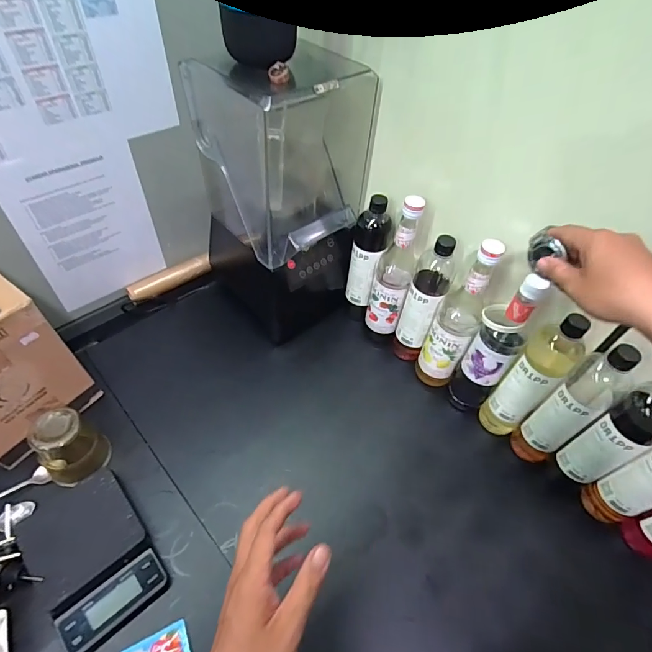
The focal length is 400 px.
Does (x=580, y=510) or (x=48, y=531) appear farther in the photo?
(x=580, y=510)

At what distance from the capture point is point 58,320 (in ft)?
2.606

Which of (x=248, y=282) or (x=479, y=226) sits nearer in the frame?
(x=479, y=226)

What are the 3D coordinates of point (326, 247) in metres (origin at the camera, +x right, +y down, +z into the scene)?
(0.001, -0.153, 0.777)

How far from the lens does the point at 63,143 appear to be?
0.618 m

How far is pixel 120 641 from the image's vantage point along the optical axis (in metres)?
0.499

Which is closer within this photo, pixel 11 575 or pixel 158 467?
pixel 11 575

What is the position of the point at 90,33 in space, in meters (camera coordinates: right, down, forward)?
(-0.330, -0.409, 0.558)

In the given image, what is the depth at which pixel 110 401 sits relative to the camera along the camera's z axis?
0.706 m

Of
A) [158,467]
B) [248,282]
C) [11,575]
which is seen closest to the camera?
[11,575]

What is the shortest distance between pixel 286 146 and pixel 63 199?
38.5 cm

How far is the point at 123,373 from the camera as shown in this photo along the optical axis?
0.772 m

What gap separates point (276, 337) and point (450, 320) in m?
0.355

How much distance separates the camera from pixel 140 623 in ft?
1.679

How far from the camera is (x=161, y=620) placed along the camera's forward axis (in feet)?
1.695

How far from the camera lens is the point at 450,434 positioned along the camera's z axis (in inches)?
29.27

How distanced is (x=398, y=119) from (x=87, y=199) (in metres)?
0.542

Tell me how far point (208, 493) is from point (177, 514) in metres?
0.052

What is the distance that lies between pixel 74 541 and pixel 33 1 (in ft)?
2.303

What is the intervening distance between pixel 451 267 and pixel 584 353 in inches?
9.06

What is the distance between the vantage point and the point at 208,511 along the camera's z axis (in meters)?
0.601

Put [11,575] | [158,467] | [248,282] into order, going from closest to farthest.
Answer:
[11,575]
[158,467]
[248,282]

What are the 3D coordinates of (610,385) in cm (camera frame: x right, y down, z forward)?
(40.0, 8.4, 56.2)
